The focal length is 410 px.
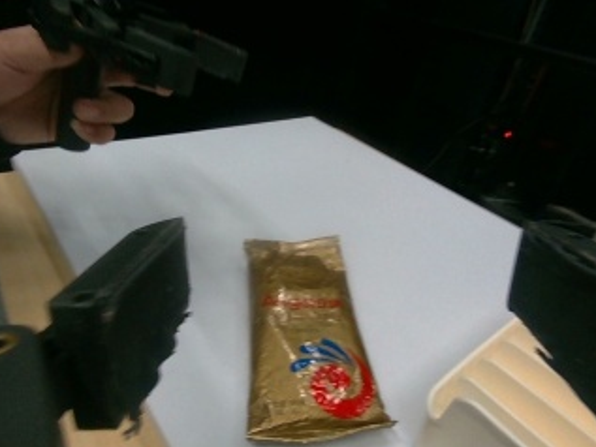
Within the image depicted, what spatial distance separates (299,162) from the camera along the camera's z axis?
2.044ft

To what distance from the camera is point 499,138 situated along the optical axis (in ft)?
6.574

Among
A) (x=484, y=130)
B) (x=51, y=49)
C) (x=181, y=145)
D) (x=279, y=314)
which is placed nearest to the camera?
(x=51, y=49)

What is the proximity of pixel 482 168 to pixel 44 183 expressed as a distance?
1.942 m

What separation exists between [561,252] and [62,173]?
0.543 m

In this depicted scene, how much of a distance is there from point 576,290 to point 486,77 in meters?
1.739

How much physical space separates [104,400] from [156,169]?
50.9 cm

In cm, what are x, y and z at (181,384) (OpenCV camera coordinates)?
(-8.0, 11.1, 28.4)

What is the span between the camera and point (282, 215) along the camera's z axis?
1.606 ft

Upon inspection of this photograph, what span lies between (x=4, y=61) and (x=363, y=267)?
0.336 meters

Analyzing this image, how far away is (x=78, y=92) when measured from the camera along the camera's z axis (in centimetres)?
28.4

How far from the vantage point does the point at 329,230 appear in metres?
0.478

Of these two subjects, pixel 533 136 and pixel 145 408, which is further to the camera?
pixel 533 136

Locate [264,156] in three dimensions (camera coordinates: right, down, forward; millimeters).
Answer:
(-51, -101, 622)

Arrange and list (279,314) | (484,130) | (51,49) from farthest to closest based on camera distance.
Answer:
(484,130)
(279,314)
(51,49)

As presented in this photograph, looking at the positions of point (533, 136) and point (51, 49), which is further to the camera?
point (533, 136)

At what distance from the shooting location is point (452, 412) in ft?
0.694

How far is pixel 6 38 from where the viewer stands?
253mm

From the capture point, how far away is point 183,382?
0.286m

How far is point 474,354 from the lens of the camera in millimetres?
272

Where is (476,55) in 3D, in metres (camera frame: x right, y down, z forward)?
(0.699, -0.658, 1.573)

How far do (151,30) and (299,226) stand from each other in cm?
25.4

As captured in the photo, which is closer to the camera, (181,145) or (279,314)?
(279,314)
